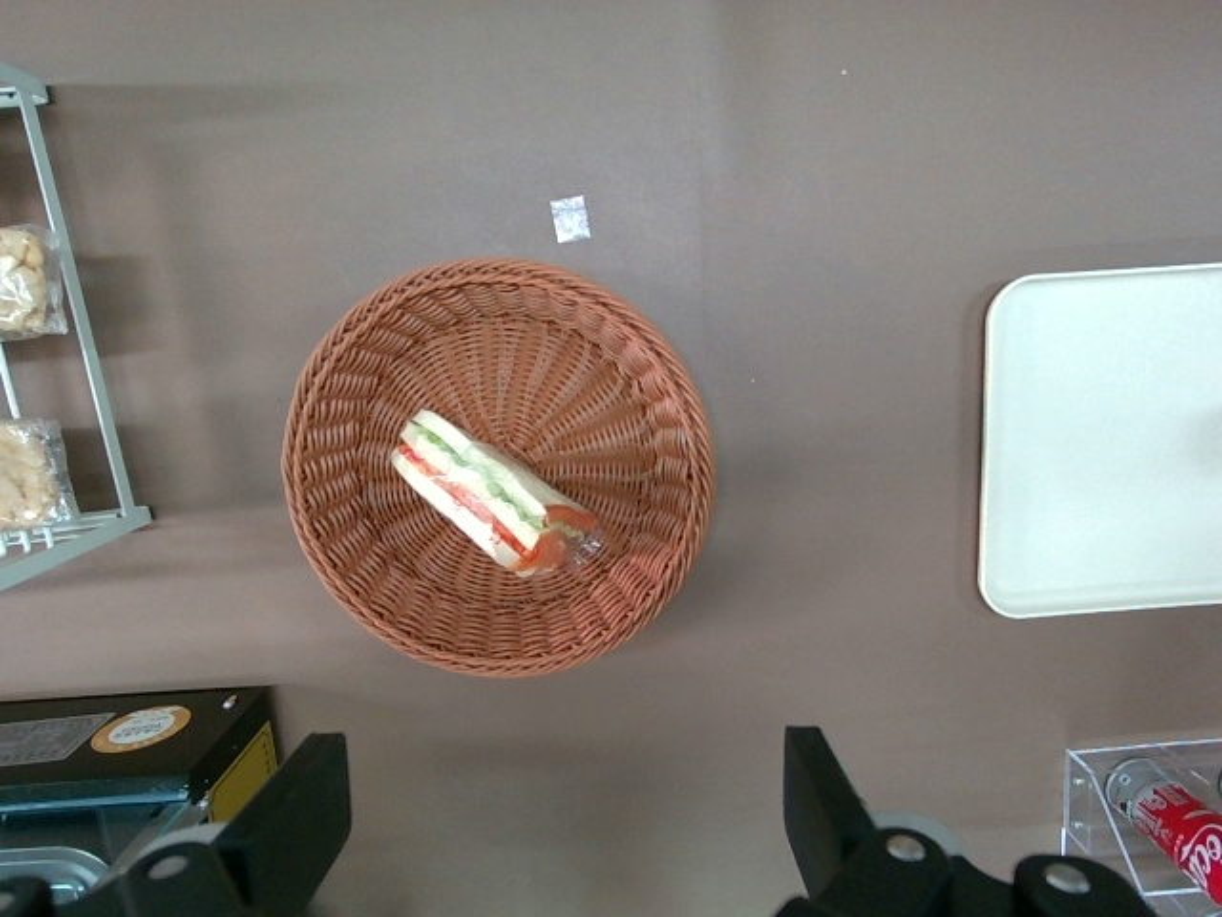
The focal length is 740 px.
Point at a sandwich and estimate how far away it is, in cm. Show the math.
Pixel: (493, 493)
Opposite edges: (467, 535), (515, 464)
Span in pixels = sqrt((515 - 467)^2 + (535 - 464)^2) = 86 px
Actual span ≈ 5.4 cm
Distance = focal length * actual span / span in pixels = 740 * 5.4 / 86 = 46.5 cm
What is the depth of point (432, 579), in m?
0.57
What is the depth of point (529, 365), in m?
0.54
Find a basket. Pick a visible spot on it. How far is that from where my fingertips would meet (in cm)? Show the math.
Where the fingertips would meet: at (561, 707), depth ≈ 16.3 cm
Basket: at (365, 365), depth ≈ 51.9 cm
Ahead = object depth - fingertip depth = 51.9 - 16.3 = 35.6 cm
Right of the fingertips ≈ -16.4 cm
Down from the fingertips ≈ -12.5 cm
Total distance = sqrt(ahead^2 + right^2 + down^2) = sqrt(35.6^2 + (-16.4)^2 + (-12.5)^2) = 41.1 cm
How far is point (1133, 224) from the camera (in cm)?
53.7
